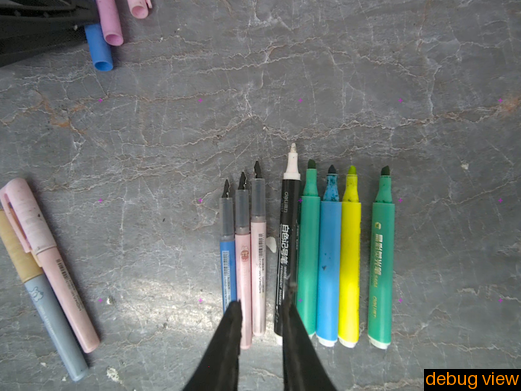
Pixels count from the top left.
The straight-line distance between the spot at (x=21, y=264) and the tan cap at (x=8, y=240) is 0.020 m.
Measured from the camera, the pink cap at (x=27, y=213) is 0.167 m away.
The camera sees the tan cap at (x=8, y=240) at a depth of 0.166 m.
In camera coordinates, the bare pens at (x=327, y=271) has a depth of 0.161 m.
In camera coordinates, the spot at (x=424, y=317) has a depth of 0.174 m.
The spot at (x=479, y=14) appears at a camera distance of 0.175 m.
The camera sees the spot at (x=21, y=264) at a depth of 0.166 m.
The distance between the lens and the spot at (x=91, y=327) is 0.174 m.
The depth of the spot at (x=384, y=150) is 0.175 m.
